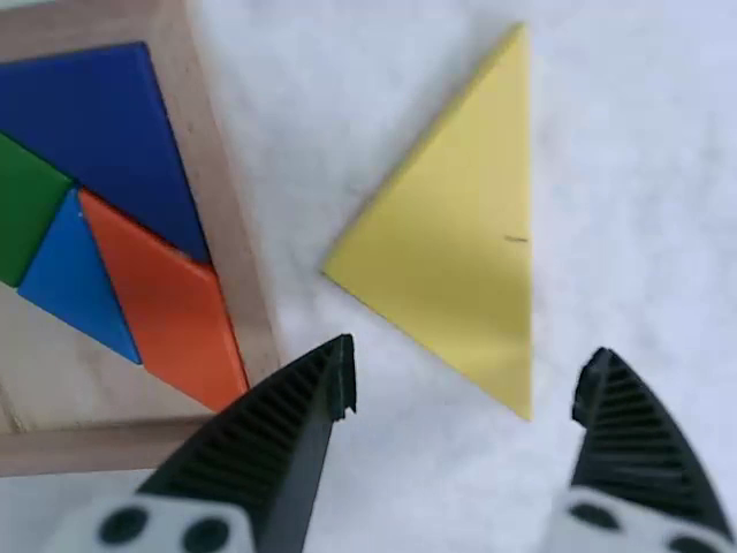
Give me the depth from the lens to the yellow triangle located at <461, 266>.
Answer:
About 0.122m.
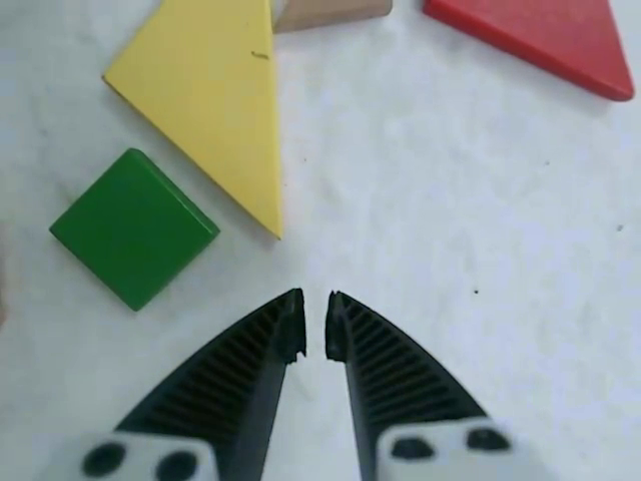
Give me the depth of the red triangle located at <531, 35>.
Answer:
About 0.125m.
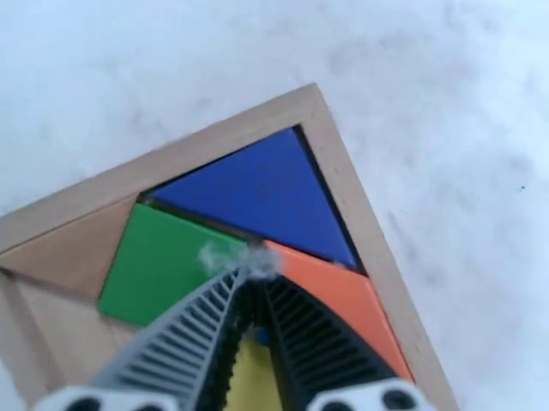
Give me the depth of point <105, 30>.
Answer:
About 0.107m.
